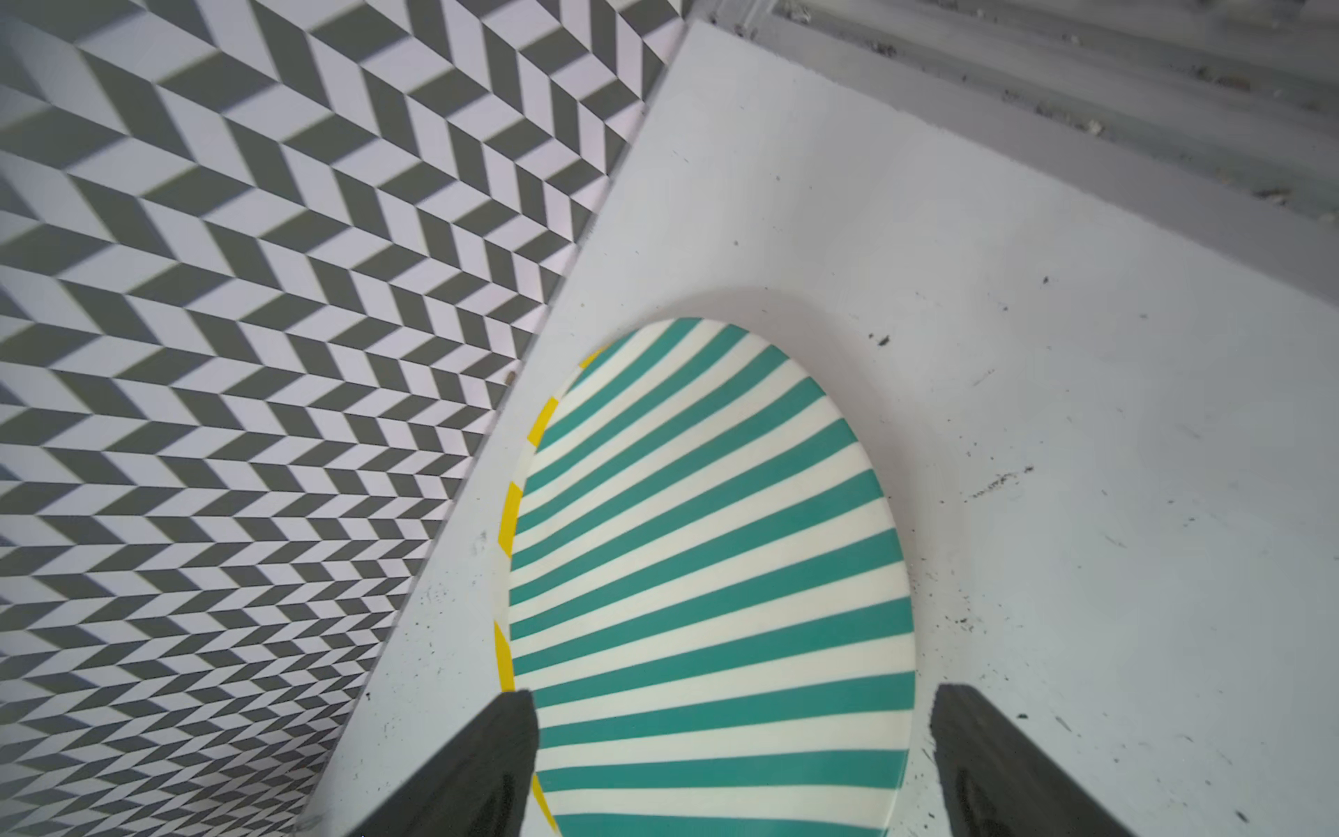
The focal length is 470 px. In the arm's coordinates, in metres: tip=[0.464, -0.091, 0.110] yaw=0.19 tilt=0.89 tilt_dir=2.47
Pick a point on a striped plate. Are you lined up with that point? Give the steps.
Striped plate: at (708, 649)
Where the gripper would land, going straight down: (854, 618)
Error right in the image ~ -0.065 m
Error up in the image ~ -0.020 m
Image right, in the arm's axes = (cos(yaw), sin(yaw)) = (cos(0.19), sin(0.19)) = (0.982, 0.189)
Image up, in the arm's axes = (-sin(yaw), cos(yaw)) = (-0.189, 0.982)
Move = error right * image right + error up * image up = -0.065 * (0.982, 0.189) + (-0.020) * (-0.189, 0.982) = (-0.060, -0.032) m
Goal = tip + move = (0.464, -0.091) + (-0.060, -0.032) = (0.404, -0.123) m
Length of the move = sqrt((-0.060)**2 + (-0.032)**2) = 0.068 m
Lined up (within 0.02 m)? 0.068 >= 0.02, so no
